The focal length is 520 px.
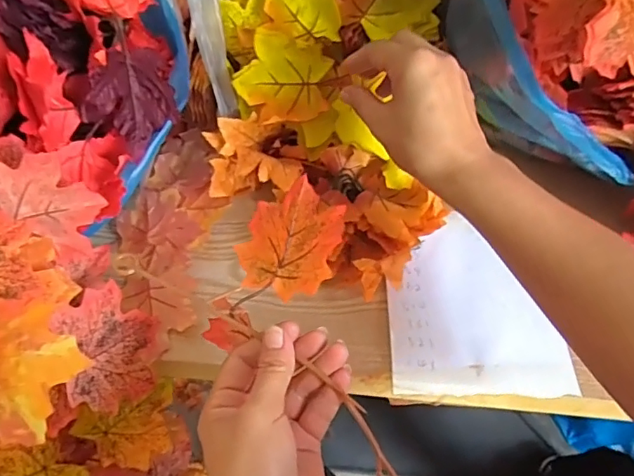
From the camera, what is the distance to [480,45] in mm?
420

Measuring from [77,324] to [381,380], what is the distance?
0.230 meters

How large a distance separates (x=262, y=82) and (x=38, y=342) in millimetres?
276

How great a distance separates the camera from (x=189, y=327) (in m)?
0.431

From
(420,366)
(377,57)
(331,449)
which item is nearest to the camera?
(377,57)

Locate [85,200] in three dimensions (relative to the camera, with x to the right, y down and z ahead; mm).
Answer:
(-174, -28, 388)

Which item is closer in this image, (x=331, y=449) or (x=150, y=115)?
(x=150, y=115)

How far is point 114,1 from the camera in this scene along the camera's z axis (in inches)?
17.47

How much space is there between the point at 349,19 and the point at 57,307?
359 mm

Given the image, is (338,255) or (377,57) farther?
(338,255)

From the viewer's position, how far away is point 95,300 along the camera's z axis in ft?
1.265

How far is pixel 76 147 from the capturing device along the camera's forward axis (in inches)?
18.24

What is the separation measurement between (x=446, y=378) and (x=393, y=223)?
136mm

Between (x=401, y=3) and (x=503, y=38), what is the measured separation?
0.147m

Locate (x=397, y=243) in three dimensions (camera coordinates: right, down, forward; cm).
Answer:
(7.1, 0.5, 45.8)

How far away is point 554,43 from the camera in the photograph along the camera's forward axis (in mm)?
378

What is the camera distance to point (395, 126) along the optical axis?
35.3 cm

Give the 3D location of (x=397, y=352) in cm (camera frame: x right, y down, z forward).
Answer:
(6.4, 9.2, 41.4)

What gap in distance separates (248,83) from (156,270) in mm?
190

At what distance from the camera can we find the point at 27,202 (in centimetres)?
37.2

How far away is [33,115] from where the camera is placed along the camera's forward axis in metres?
0.407

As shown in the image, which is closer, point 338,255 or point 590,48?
point 590,48

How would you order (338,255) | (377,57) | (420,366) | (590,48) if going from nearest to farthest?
(590,48), (377,57), (420,366), (338,255)
